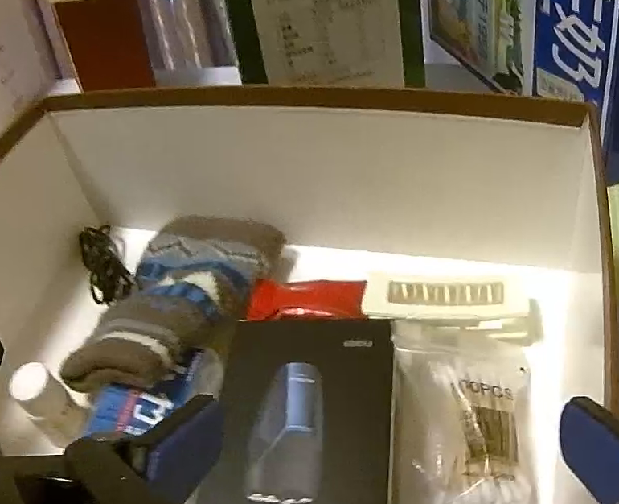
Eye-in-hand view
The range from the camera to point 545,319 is 0.31 m.
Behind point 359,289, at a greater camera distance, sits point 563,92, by 0.05 m.
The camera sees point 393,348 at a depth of 0.27 m.
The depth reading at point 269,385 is 0.27 m.
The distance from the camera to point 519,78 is 0.44 m.
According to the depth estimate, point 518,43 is 0.42 m from the camera.
